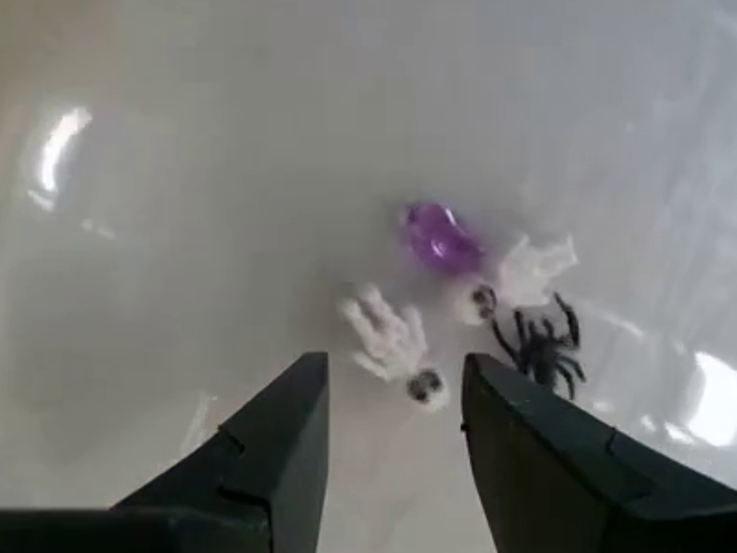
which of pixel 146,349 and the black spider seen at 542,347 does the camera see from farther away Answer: black spider seen at 542,347
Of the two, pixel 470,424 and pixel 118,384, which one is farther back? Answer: pixel 118,384
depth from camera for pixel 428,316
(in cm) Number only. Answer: 15.7
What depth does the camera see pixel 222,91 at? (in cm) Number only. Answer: 13.8
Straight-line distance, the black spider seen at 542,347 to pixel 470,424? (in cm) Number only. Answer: 6.9
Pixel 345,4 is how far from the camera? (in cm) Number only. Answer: 14.3
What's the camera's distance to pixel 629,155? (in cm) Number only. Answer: 16.8
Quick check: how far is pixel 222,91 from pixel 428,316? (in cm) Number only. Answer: 7.5
